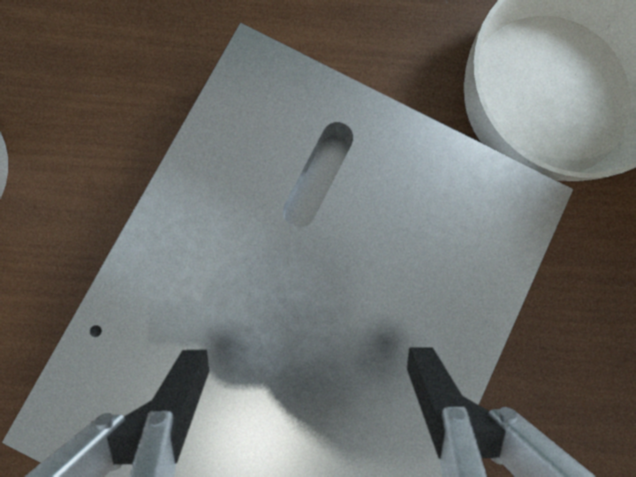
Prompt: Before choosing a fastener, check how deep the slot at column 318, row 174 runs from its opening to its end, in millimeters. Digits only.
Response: 18

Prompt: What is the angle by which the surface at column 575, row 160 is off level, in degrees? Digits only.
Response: 0

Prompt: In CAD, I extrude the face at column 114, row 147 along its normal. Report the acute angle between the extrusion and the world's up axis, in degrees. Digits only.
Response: 0

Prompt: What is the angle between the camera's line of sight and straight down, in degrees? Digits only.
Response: 6

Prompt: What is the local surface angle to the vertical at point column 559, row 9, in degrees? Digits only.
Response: 20

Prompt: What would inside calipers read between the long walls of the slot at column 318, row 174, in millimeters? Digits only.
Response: 15

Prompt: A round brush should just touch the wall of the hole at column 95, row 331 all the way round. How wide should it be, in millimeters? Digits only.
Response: 5

